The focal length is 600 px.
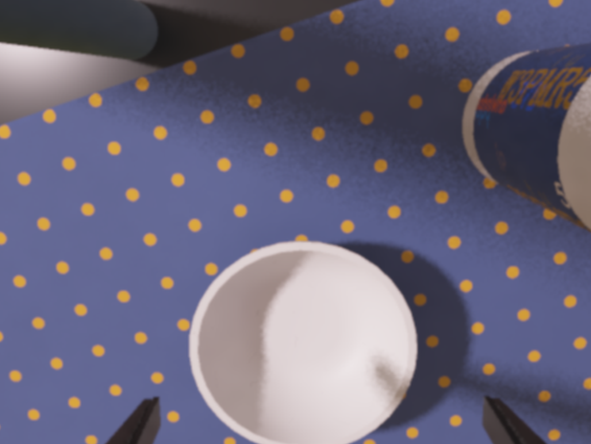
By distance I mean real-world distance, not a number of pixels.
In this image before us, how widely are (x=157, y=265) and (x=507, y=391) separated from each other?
160mm

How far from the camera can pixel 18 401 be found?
0.27 m

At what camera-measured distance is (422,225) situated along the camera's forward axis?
0.24 metres

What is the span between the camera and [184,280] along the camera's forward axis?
0.824ft

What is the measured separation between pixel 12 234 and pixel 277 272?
0.364 ft

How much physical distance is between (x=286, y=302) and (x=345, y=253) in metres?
0.04

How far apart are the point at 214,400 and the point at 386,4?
0.537ft

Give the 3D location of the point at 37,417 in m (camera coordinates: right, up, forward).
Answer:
(-0.115, -0.087, 0.266)

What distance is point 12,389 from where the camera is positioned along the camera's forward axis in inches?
10.36

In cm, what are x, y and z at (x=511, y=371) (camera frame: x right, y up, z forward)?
(9.3, -6.4, 25.9)

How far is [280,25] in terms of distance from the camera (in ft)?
3.02

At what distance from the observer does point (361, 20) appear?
0.745ft

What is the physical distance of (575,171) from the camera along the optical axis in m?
0.14

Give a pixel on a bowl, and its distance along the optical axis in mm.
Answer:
[303, 347], 253 mm

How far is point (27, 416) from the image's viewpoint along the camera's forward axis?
0.27 metres
